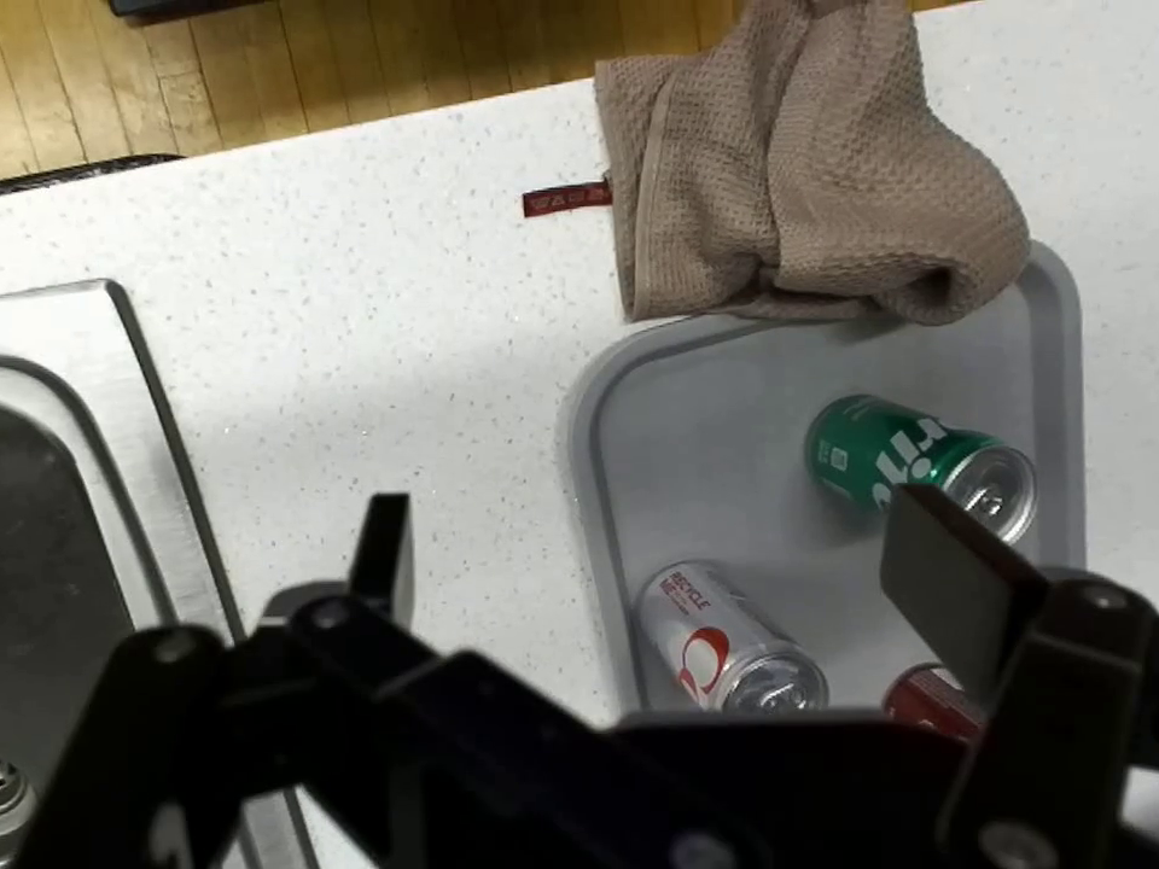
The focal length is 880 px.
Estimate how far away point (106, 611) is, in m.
0.56
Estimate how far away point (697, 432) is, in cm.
47.8
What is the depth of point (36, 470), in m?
0.53
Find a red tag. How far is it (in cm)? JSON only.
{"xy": [565, 199], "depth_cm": 43.4}
